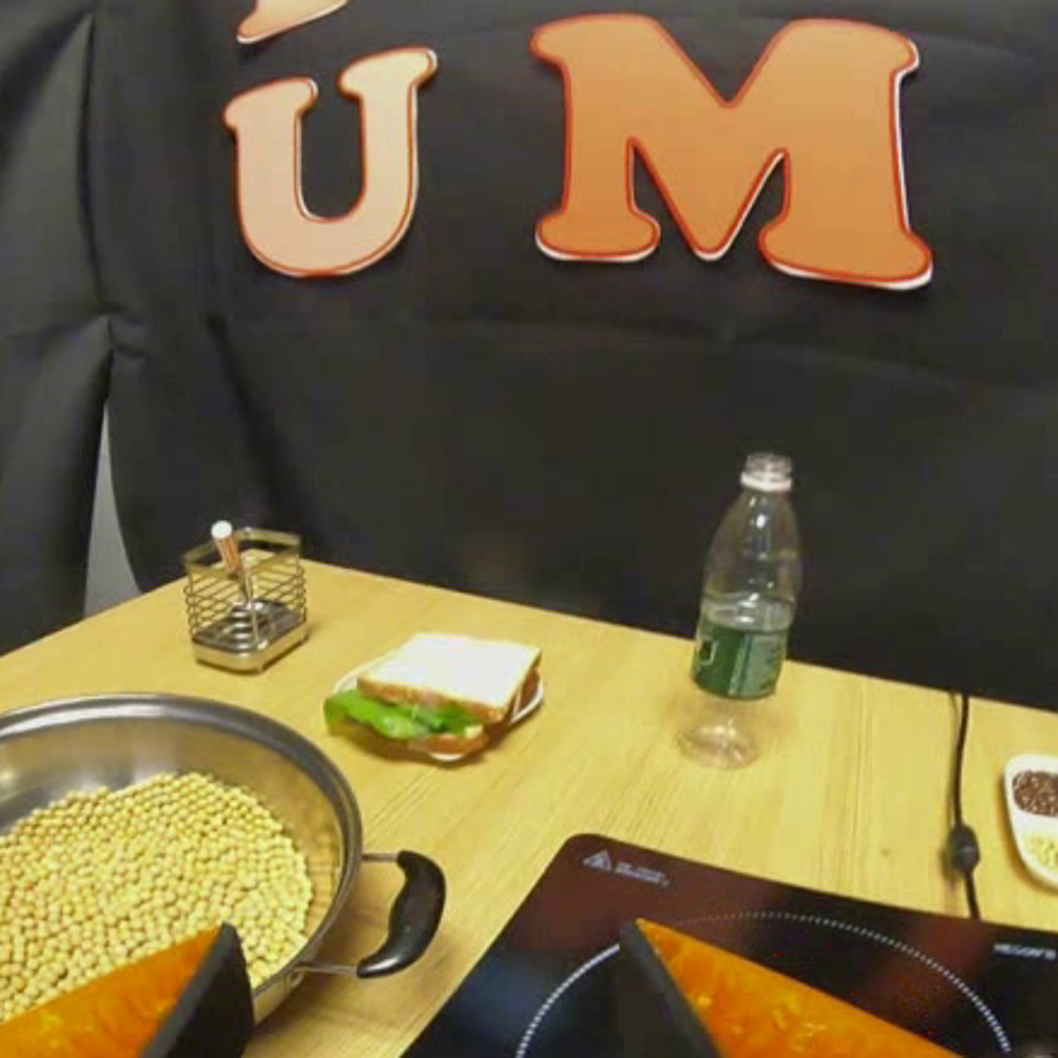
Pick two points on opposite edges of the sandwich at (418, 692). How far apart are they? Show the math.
Physical size ≈ 11.7 cm
Endpoints: (350, 684), (522, 704)
Apparent size = sqrt((522 - 350)^2 + (704 - 684)^2) = 173 px
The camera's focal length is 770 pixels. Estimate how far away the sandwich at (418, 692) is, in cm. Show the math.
Depth = focal length * physical size / apparent size = 770 * 11.7 / 173 = 52.1 cm
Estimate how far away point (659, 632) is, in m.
0.72
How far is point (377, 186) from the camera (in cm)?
63.6
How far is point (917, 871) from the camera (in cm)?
36.7
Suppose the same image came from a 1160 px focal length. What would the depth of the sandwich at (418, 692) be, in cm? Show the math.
Depth = focal length * physical size / apparent size = 1160 * 11.7 / 173 = 78.5 cm
